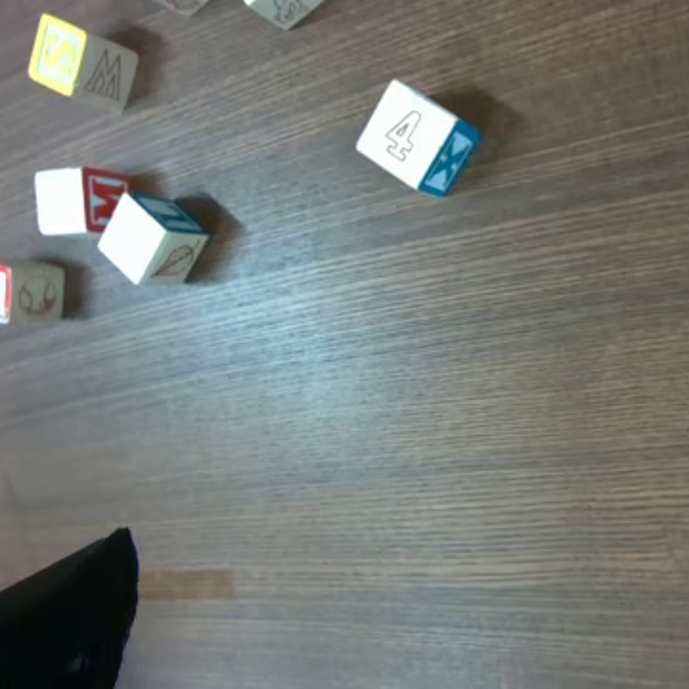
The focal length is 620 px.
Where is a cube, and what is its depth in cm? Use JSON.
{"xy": [155, 238], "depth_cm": 27.2}
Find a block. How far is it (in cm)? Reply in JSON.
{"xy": [418, 140], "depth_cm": 22.8}
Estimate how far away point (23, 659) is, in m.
0.070
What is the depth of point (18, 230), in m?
0.341
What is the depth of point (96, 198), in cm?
29.0
